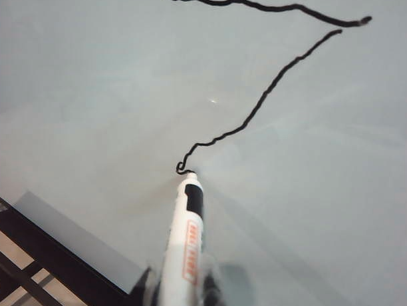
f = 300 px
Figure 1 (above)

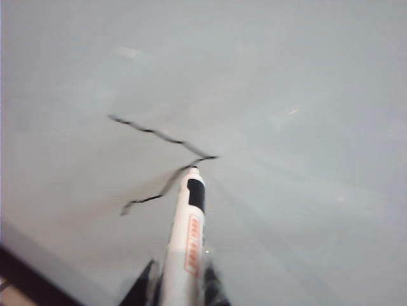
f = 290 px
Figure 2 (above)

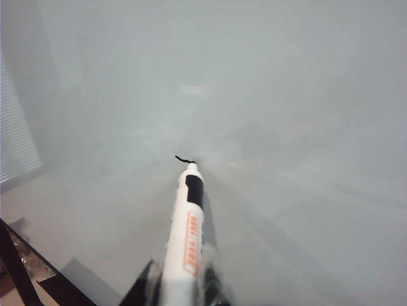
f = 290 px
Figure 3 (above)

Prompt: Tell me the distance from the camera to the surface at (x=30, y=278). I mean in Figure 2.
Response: 46.0 centimetres

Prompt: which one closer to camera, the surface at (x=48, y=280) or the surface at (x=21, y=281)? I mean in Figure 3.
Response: the surface at (x=48, y=280)

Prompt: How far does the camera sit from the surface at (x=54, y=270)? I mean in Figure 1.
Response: 41.3 centimetres

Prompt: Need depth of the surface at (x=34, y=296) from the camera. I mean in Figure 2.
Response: 43.8 centimetres

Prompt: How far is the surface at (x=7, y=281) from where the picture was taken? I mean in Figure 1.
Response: 99.0 centimetres

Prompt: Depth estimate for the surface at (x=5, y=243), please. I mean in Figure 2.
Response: 48.8 centimetres

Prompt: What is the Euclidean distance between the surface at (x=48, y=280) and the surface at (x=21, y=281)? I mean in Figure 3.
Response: 48.0 centimetres

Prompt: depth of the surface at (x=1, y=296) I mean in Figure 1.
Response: 100.4 centimetres

